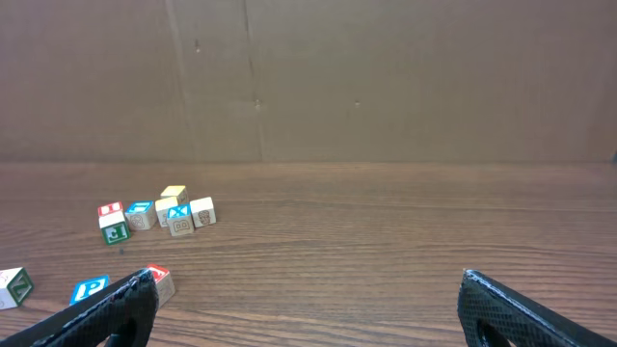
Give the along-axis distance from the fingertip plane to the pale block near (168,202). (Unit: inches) 12.7
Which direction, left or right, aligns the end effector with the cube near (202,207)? left
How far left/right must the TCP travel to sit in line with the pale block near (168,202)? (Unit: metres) left by 0.204
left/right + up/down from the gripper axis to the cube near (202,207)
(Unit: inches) left by 5.8 / down by 6.2
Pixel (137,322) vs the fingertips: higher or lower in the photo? lower
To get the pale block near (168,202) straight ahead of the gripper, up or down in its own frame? down
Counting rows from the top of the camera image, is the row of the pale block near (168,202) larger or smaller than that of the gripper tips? smaller
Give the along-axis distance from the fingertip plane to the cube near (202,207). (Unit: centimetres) 30.9
